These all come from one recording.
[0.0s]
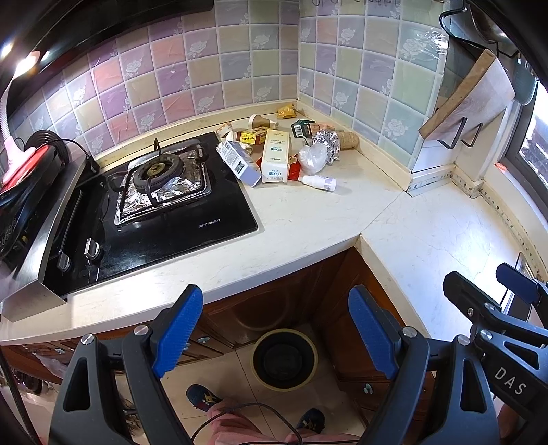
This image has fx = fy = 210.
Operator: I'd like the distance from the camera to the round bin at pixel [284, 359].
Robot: 77.6 centimeters
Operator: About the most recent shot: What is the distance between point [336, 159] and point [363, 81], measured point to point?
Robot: 21.4 centimeters
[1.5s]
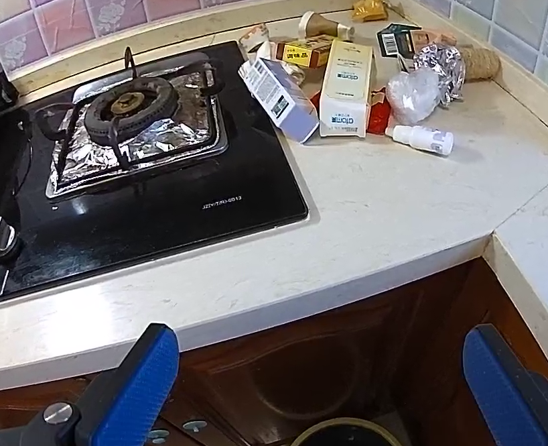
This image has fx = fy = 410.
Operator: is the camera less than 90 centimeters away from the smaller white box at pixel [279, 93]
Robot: yes
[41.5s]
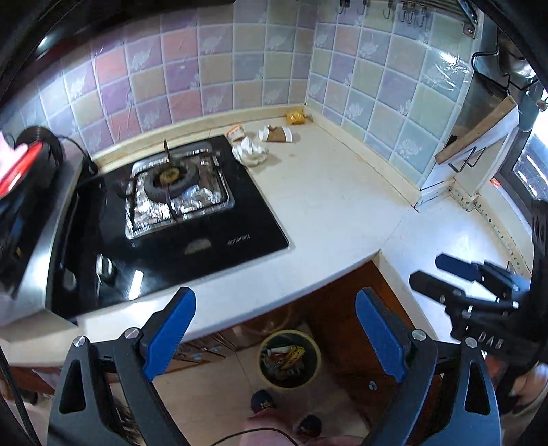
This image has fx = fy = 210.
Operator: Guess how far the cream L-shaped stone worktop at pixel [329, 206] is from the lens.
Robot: 39.7 centimeters
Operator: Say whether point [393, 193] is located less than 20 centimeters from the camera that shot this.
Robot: no
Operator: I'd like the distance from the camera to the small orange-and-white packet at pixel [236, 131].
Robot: 50.3 centimeters
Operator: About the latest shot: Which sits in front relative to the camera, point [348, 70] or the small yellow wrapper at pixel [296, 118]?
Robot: point [348, 70]
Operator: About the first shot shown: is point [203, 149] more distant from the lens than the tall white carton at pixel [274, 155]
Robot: yes
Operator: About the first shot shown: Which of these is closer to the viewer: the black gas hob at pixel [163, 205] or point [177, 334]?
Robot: point [177, 334]
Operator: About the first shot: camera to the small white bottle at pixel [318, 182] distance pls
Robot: 37.6 centimeters
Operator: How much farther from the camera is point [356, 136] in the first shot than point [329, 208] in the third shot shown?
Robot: 6.8 centimeters
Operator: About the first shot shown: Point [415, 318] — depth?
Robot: 22.9 centimeters
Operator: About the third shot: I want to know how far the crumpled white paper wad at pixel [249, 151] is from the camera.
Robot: 43.2 centimeters
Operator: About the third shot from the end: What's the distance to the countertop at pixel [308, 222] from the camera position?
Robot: 33.8 centimeters
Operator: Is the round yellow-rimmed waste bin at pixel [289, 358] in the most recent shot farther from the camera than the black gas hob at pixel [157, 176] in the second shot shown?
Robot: yes
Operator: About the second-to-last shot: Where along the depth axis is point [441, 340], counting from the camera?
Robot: 52.7 centimeters
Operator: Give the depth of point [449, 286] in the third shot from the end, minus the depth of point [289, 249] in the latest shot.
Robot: -23.6 centimeters
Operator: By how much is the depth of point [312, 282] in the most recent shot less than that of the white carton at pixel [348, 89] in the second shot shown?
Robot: 11.1 centimeters
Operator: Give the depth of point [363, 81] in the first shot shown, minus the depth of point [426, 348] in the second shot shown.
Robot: -20.1 centimeters
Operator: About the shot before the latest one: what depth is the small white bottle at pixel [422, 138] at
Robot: 38.9 centimeters
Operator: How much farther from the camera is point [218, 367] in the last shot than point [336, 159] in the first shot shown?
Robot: 32.3 centimeters
